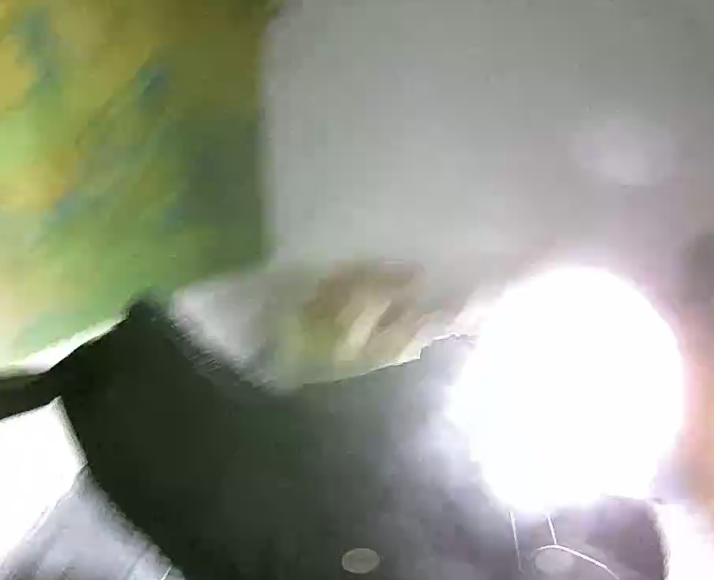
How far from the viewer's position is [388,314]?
1.582 meters

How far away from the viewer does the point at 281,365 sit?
1.716m

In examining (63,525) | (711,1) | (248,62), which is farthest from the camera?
(248,62)

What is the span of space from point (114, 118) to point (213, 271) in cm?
68.0

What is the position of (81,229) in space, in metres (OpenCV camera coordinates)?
(-0.709, -0.165, 1.089)

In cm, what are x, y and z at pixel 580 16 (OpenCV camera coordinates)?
(76.4, -105.2, 146.7)

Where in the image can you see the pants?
[263, 469]

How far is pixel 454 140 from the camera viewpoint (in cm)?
178.4

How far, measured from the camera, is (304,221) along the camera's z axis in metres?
2.075

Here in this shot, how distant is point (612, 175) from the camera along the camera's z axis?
1.531 metres

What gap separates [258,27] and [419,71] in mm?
701

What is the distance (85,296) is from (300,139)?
1.174m

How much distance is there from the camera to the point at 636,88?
4.631 feet

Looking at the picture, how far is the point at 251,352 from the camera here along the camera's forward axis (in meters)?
1.842

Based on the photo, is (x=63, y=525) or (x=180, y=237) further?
(x=180, y=237)

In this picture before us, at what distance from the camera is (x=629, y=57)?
140.5cm

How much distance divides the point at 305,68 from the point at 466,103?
700mm

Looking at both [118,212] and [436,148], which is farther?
[436,148]
